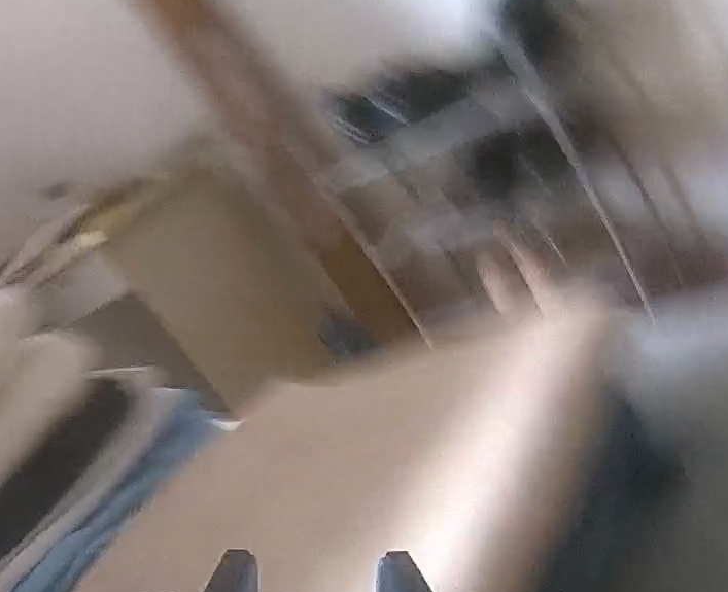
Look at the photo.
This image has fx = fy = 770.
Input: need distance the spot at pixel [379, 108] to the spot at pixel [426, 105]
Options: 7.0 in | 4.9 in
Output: 4.9 in
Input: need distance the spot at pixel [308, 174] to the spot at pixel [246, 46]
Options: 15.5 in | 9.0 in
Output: 15.5 in
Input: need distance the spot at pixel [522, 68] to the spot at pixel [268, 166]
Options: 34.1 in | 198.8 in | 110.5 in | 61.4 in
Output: 34.1 in
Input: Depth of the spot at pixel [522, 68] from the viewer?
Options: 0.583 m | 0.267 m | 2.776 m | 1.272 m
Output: 1.272 m
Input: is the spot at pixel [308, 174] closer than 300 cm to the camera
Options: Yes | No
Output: Yes
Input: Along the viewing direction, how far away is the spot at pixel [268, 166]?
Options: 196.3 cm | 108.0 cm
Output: 196.3 cm
